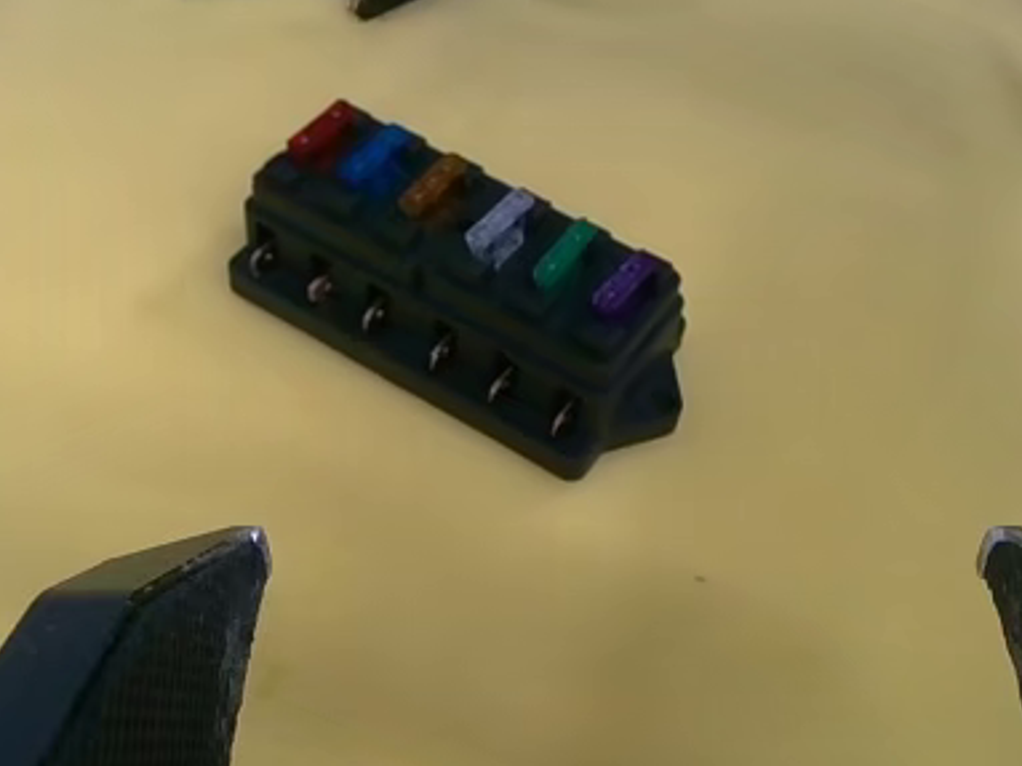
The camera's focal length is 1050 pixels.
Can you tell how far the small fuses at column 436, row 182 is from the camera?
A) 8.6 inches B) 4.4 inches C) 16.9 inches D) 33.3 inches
A
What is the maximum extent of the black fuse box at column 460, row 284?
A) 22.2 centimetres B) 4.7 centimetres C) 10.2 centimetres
C
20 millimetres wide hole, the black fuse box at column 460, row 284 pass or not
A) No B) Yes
A
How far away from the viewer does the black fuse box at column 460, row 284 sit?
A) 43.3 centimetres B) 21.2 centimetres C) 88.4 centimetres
B
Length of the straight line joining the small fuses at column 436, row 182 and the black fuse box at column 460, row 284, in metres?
0.024 metres
